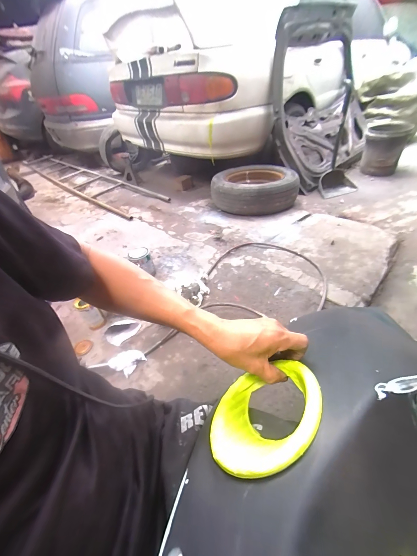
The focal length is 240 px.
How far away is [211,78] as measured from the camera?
4.529 ft

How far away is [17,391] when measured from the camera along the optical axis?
0.572ft

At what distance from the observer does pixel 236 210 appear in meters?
1.53

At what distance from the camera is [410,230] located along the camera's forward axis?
1.28m

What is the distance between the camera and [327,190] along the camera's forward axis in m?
1.76

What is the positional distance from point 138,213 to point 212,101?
87.8 cm

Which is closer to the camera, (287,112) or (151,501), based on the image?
(151,501)

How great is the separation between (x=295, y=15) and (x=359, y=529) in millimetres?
2443

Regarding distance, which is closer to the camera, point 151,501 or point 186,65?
point 151,501

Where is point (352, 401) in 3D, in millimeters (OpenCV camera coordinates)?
(155, 132, 257)

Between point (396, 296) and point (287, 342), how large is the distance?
92.3 cm

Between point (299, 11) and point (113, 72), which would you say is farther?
point (113, 72)

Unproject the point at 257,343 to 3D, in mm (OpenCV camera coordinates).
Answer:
(65, 88, 321)

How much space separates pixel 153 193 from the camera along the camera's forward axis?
77.86 inches

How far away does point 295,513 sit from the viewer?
194 millimetres

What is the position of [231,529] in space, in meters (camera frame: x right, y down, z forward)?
(0.019, 0.209, 0.199)

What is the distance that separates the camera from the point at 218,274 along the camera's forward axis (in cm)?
111.2

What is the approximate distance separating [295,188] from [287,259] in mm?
567

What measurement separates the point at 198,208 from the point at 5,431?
1661 mm

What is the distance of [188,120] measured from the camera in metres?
1.64

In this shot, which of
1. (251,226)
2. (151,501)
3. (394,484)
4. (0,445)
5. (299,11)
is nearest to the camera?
(0,445)

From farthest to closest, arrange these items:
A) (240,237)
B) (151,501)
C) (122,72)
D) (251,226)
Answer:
(122,72)
(251,226)
(240,237)
(151,501)

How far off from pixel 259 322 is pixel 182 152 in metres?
1.84
